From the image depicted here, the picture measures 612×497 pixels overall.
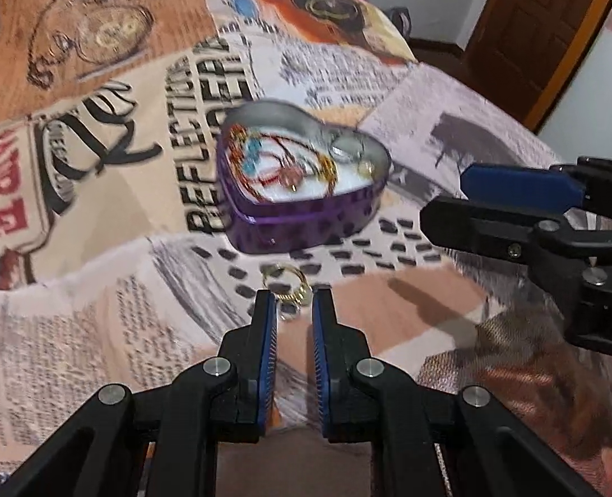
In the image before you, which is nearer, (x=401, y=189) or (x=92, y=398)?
(x=92, y=398)

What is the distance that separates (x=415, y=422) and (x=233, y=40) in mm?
429

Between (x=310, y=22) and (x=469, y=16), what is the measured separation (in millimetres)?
1850

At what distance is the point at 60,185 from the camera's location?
19.2 cm

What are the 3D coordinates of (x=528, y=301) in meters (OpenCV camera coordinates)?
(0.116, 0.031, 0.153)

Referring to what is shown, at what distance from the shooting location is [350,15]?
0.57 meters

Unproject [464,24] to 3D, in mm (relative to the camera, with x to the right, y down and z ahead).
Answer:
(1060, -1424, 1725)

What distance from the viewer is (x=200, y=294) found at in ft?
0.48

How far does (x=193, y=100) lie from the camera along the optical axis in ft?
0.78

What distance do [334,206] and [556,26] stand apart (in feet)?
6.48

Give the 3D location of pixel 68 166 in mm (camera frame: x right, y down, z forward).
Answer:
(-173, -56, 202)

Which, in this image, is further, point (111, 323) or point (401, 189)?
point (401, 189)

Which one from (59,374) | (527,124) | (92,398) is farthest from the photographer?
(527,124)

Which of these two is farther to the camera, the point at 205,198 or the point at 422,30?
the point at 422,30

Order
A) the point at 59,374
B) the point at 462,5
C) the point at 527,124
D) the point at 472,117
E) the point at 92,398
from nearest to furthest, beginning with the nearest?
the point at 92,398 < the point at 59,374 < the point at 472,117 < the point at 527,124 < the point at 462,5

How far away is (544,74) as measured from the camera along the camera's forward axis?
1348 millimetres

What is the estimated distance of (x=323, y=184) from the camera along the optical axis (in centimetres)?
18.3

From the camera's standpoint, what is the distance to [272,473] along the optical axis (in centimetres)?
10.3

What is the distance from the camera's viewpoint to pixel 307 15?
55.3cm

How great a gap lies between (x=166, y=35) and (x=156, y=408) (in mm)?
495

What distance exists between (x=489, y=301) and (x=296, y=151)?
13.8cm

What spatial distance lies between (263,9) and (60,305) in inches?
22.93

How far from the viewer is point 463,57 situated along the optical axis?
184.6 cm
